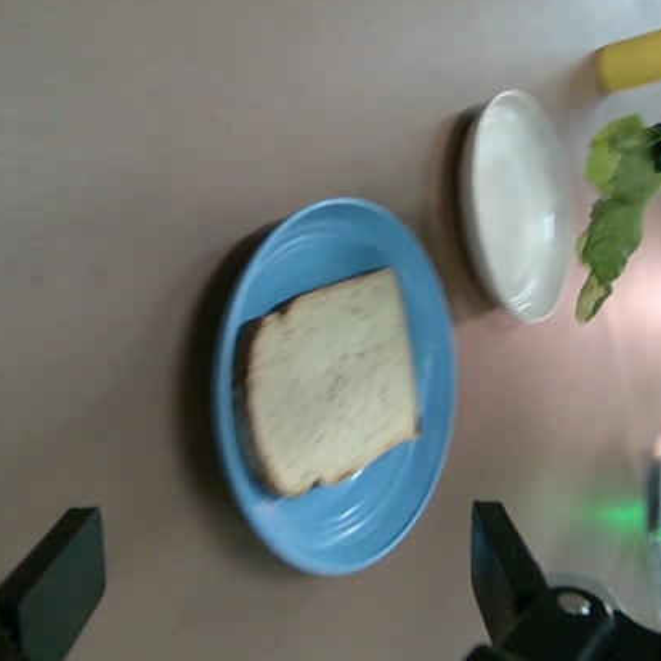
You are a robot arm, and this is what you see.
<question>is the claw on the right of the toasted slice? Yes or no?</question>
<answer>no</answer>
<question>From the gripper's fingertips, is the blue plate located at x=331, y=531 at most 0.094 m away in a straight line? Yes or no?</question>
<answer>no</answer>
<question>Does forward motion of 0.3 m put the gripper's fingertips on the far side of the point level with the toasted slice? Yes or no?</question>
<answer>yes</answer>
